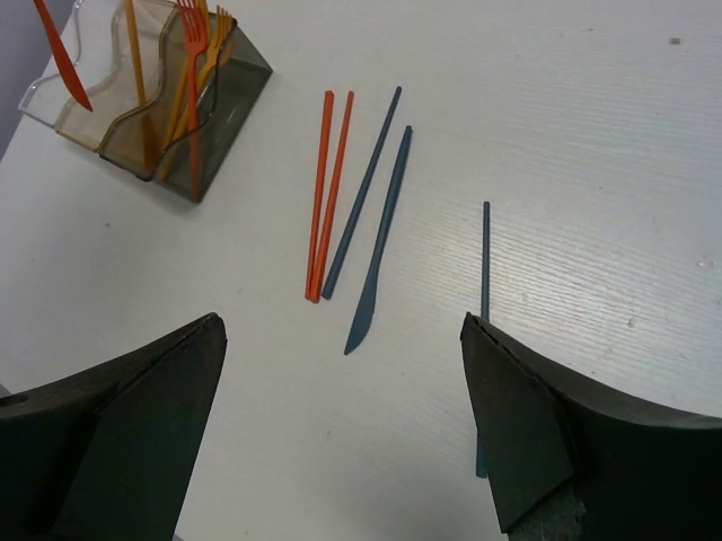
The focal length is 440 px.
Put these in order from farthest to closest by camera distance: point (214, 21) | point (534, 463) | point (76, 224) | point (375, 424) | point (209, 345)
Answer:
point (76, 224) > point (214, 21) > point (375, 424) > point (209, 345) > point (534, 463)

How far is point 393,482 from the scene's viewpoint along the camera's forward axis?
30.4 centimetres

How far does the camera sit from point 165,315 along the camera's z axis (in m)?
0.415

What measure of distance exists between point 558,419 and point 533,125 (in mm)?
294

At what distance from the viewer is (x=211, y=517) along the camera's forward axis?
1.150 ft

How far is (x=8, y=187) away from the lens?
563 millimetres

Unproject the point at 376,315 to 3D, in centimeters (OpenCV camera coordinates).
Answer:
(1.1, 2.9, 33.6)

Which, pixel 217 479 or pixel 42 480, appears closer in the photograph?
pixel 42 480

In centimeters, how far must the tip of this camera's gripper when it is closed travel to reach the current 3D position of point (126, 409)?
7.5

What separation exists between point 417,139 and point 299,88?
0.137m

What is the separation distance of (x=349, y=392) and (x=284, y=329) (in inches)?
3.00

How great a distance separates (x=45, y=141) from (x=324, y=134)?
0.407m

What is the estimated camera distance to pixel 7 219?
1.803 feet

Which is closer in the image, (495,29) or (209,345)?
(209,345)

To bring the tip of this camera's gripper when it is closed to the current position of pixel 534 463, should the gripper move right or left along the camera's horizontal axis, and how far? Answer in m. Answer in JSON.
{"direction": "right", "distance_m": 0.041}

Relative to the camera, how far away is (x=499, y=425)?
0.363 ft

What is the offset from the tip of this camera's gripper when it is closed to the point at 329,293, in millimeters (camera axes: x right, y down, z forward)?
(-19, -4, 203)

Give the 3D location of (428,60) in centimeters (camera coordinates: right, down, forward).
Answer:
(5.6, -18.2, 36.8)

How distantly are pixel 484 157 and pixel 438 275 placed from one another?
3.79 inches

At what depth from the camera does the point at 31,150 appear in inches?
22.16

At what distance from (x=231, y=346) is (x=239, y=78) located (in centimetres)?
24.6

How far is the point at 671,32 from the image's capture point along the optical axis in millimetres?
300

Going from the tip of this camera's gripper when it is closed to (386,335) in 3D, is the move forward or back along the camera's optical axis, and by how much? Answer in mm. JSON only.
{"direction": "forward", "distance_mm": 180}

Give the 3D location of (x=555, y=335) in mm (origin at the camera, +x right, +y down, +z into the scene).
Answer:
(126, 38, 286)

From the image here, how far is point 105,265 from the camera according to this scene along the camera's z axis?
0.462 meters

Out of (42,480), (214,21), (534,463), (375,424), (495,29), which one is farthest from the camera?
(214,21)

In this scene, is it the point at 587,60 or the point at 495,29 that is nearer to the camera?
the point at 587,60
